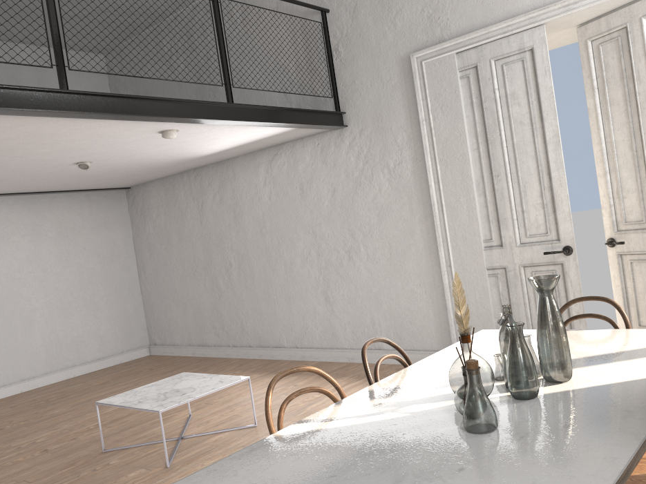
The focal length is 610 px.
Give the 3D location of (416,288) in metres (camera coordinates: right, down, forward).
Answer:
(0.91, 0.45, 5.94)

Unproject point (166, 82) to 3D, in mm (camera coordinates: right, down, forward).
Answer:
(-2058, -2102, 8041)

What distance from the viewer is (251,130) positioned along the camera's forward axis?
5.72m

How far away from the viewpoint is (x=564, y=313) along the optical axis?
511cm

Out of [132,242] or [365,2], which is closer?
[365,2]

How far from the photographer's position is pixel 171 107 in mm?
4637

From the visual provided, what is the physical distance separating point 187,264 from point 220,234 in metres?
0.83

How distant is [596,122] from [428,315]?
88.4 inches

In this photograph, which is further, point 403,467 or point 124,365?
point 124,365

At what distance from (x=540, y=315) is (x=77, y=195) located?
746 centimetres

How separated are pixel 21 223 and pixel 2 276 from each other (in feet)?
2.34

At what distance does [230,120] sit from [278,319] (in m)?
2.91

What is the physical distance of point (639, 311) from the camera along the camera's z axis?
504 centimetres

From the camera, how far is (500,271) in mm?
5425

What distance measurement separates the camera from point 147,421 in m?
5.38

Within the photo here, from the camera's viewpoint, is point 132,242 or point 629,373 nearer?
point 629,373

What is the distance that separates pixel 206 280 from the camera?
7973 millimetres

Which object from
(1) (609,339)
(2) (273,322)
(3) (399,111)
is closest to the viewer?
(1) (609,339)

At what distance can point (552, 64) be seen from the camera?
42.4 meters

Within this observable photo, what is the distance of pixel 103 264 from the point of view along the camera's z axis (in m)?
8.55

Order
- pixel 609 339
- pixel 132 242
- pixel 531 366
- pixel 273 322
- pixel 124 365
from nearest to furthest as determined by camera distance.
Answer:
pixel 531 366 → pixel 609 339 → pixel 273 322 → pixel 124 365 → pixel 132 242

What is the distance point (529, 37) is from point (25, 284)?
21.2ft

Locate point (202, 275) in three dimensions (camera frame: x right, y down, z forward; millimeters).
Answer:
(-1577, 444, 8006)
